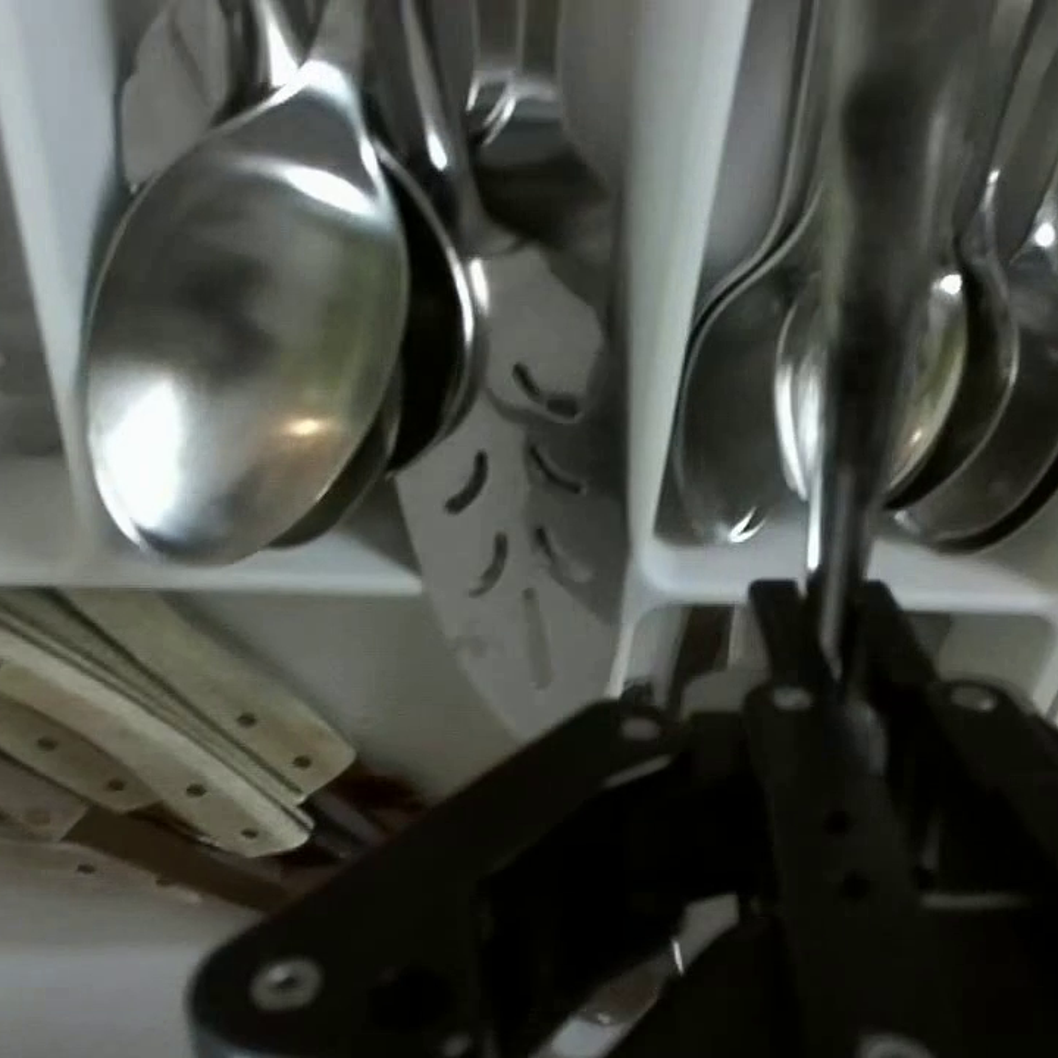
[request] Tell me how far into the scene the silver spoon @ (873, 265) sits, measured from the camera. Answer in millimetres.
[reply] The depth is 144 mm.
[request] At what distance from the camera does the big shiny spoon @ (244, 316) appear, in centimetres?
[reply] The depth is 20 cm.
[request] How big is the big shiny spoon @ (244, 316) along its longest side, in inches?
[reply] close to 4 in
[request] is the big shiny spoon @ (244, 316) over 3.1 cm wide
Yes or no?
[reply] Yes.
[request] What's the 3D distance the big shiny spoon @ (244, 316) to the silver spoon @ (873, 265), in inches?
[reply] Estimated: 5 in.
